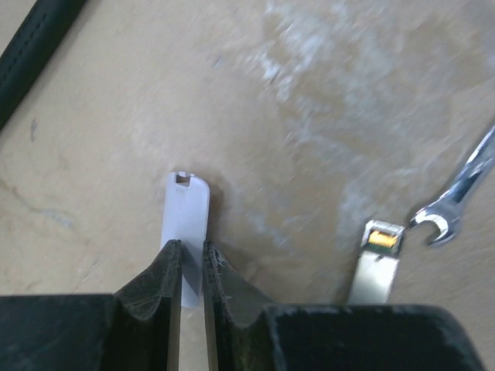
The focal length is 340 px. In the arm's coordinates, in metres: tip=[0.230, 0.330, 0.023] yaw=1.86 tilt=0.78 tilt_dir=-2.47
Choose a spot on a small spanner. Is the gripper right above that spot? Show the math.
Small spanner: at (441, 212)
Where the gripper would land: (201, 243)
Gap right in the image ≈ 0.094 m
Gap up in the image ≈ 0.020 m
Image right, in the arm's axes = (cos(yaw), sin(yaw)) = (cos(1.86), sin(1.86)) = (-0.285, 0.958)
Image up, in the arm's axes = (-sin(yaw), cos(yaw)) = (-0.958, -0.285)
Move = gap right × image right + gap up × image up = 0.094 × (-0.285, 0.958) + 0.020 × (-0.958, -0.285) = (-0.046, 0.084) m
Goal = tip + move = (0.230, 0.330) + (-0.046, 0.084) = (0.184, 0.414) m
Length of the move = √((-0.046)² + 0.084²) = 0.096 m
Lined up (within 0.02 m)? 0.096 ≥ 0.02, so no
